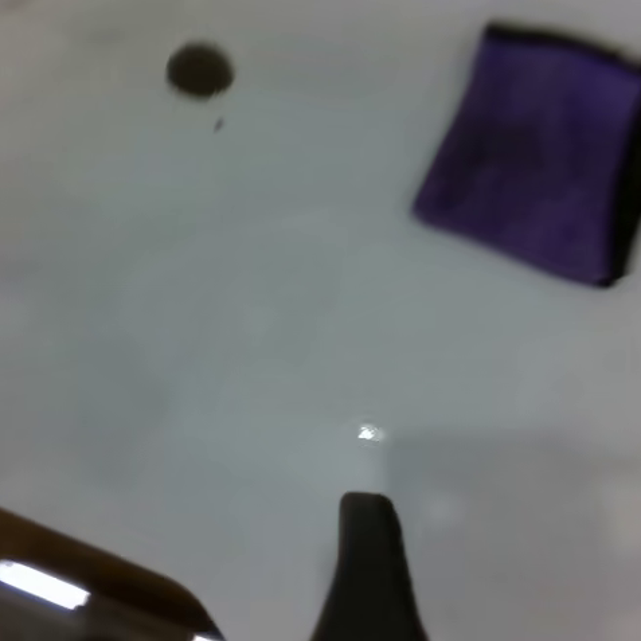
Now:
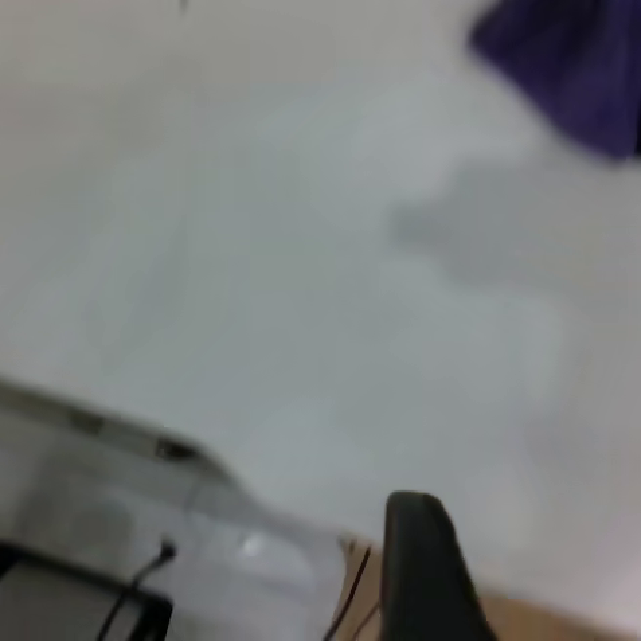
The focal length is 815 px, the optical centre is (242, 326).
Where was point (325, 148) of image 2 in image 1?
[331, 261]
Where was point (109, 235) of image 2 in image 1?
[108, 336]
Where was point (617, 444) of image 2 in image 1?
[633, 580]
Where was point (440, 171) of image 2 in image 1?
[439, 286]
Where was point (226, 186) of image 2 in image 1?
[232, 292]
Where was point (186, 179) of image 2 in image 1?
[193, 284]
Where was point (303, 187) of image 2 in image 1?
[307, 296]
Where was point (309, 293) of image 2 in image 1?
[308, 402]
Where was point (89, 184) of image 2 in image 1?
[96, 286]
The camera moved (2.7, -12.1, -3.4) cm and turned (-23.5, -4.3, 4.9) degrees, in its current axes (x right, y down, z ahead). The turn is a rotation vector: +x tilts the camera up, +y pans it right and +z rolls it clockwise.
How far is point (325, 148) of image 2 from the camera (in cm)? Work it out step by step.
Same point in image 1: (331, 261)
Lens distortion: small
Without the rotation = (331, 261) rotated by (23.5, 4.3, -4.9) degrees = (388, -123)
Disparity in y = -123 - 148 = -271 px
Pixels from centre = -123 - 326 = -449 px
Depth = (focal length * move down - pixels from centre * move ahead) / disparity = (815 * (-12.1) - (-449) * (-3.4)) / (-271) = (-9861.5 - 1526.6) / (-271) = -11388.1 / (-271) = 42.0 cm
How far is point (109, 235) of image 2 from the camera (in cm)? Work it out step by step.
Same point in image 1: (108, 336)
Lens distortion: small
Without the rotation = (108, 336) rotated by (23.5, 4.3, -4.9) degrees = (149, -4)
Disparity in y = -4 - 235 = -239 px
Pixels from centre = -4 - 326 = -330 px
Depth = (focal length * move down - pixels from centre * move ahead) / disparity = (815 * (-12.1) - (-330) * (-3.4)) / (-239) = (-9861.5 - 1122) / (-239) = -10983.5 / (-239) = 46.0 cm
